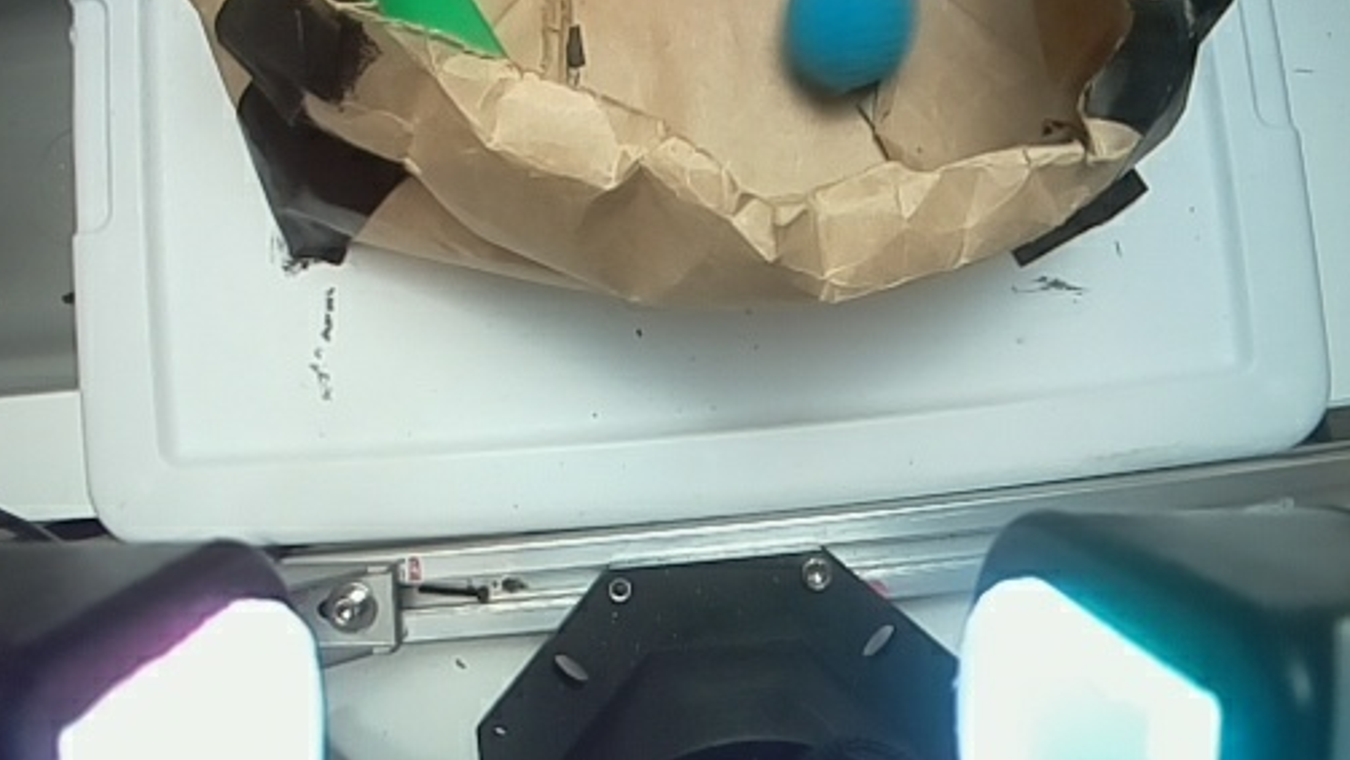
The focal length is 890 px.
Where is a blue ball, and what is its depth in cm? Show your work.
Location: (852, 1)
Opposite edges: (787, 24), (913, 24)
Apparent span = 913 − 787 = 126 px
Actual span ≈ 3.9 cm
Distance from the camera = focal length × actual span / apparent span = 890 × 3.9 / 126 = 27.5 cm
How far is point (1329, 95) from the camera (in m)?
0.281
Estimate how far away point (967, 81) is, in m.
0.288
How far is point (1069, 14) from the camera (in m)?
0.275
